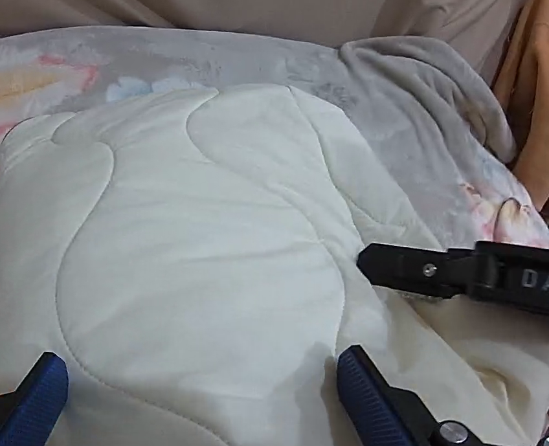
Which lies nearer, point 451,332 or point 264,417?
point 264,417

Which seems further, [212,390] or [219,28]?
[219,28]

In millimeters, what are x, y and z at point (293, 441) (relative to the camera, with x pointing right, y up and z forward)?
(9, -69, 114)

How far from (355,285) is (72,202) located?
0.13m

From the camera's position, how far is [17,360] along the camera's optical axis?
0.12 m

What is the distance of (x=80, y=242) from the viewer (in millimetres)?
145

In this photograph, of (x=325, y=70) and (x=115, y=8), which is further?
(x=325, y=70)

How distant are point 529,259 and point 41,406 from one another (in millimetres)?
158

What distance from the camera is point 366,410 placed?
10.2cm

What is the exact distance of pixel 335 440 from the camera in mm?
119

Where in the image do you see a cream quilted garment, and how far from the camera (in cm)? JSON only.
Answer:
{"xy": [195, 290], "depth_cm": 14.0}

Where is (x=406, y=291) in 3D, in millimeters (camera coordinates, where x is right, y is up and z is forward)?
(60, -29, 171)

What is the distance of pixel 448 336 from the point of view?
0.16 m

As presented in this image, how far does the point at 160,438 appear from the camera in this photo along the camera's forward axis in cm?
10.8

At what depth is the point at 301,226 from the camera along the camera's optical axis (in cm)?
18.0

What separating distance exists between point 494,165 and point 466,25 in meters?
0.25

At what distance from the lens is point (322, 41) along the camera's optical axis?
0.64 metres

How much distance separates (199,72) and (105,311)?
401 mm
